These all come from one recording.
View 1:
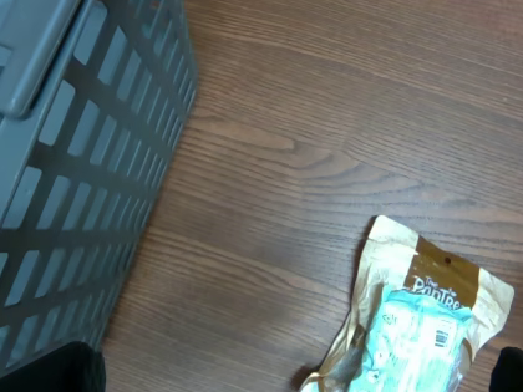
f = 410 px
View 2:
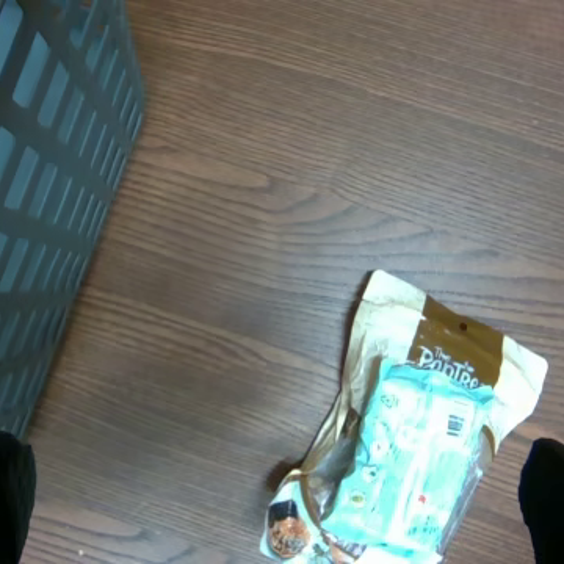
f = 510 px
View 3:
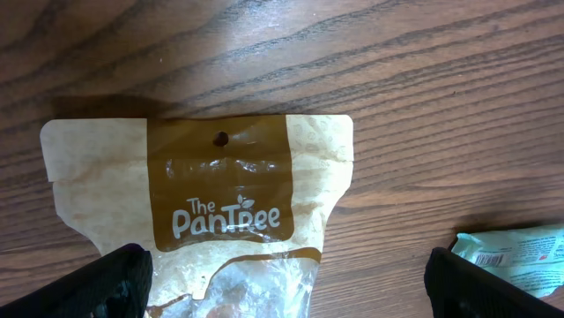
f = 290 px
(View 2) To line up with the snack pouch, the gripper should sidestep right.
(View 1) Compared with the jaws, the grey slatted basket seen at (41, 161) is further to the left in the image.
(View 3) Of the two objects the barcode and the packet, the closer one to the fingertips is the packet.
